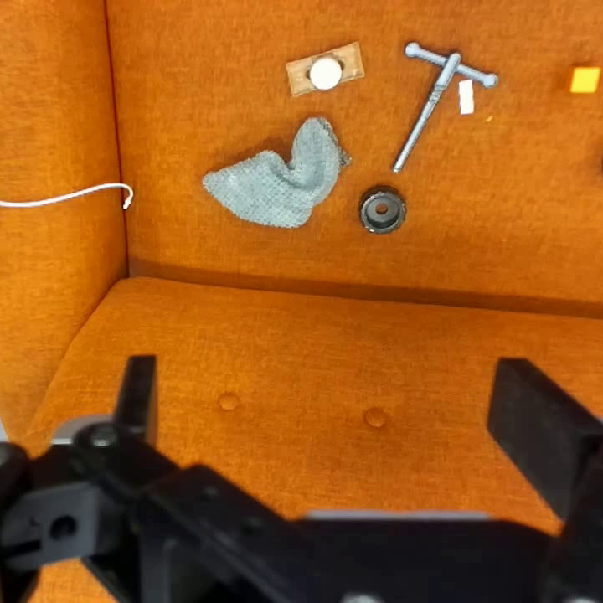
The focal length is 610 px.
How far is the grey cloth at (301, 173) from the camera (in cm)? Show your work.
Real span ≈ 16.7 cm
Edge pixels: (232, 211), (342, 151)
Apparent span = √((342 − 232)² + (211 − 151)²) = 125 px
Distance = focal length × real span ÷ apparent span = 610 × 16.7 ÷ 125 = 81.5 cm
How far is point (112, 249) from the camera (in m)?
0.949
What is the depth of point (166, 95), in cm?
86.2
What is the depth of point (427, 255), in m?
0.855
